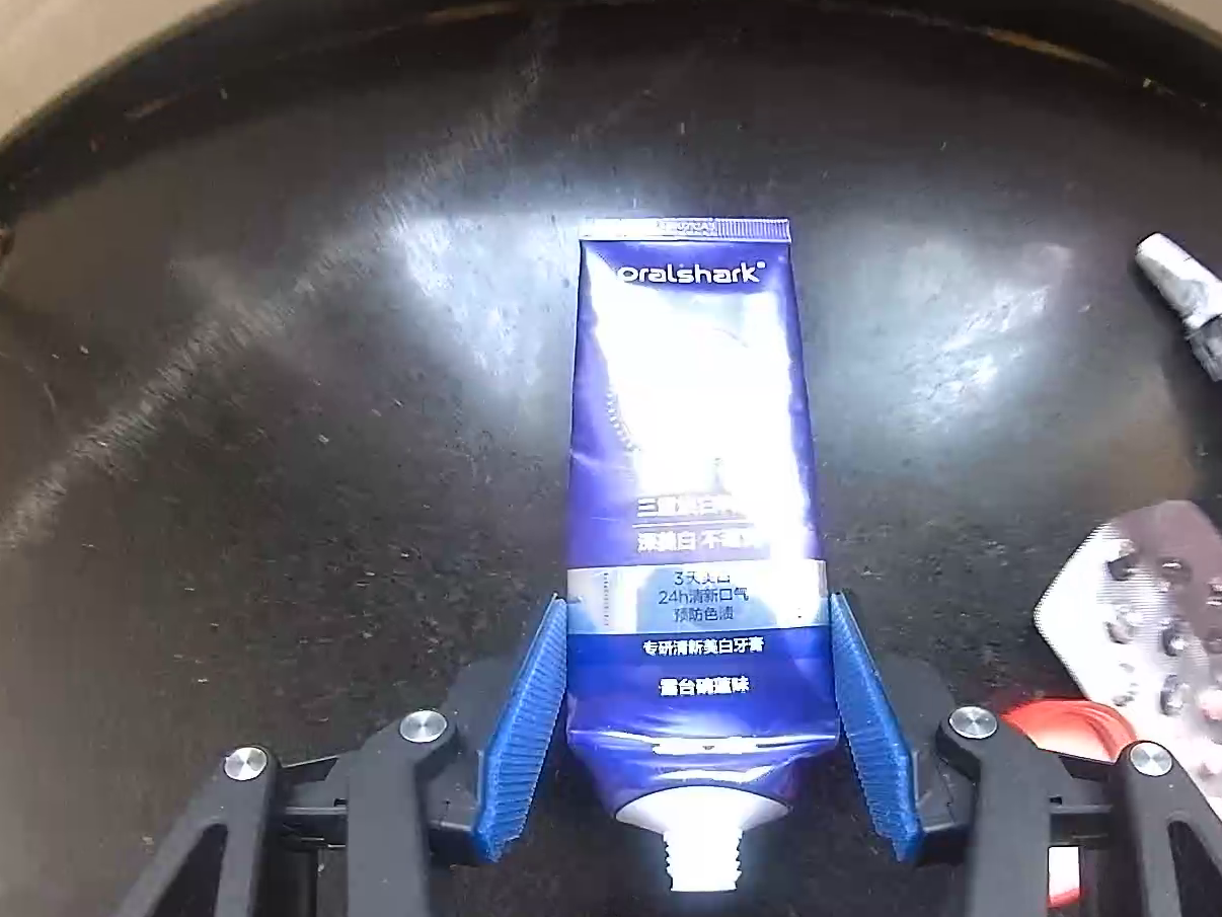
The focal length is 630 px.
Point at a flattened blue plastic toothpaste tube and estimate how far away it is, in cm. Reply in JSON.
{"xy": [695, 483], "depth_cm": 12.5}
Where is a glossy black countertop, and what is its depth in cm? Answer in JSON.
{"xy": [234, 423], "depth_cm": 16.0}
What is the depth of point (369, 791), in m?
0.063
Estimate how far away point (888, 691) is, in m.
0.090
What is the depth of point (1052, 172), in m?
0.187
